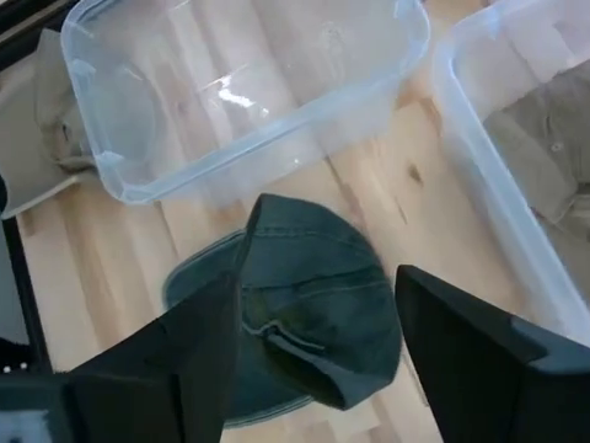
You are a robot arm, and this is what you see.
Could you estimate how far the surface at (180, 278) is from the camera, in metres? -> Approximately 0.392m.
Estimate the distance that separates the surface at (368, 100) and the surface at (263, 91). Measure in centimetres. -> About 19.0cm.
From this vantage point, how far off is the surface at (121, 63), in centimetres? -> I'd estimate 36.1cm.
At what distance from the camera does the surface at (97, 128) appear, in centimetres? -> That's 31.0cm.
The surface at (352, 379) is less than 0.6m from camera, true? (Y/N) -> Y.
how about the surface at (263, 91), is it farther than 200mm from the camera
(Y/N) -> Y.
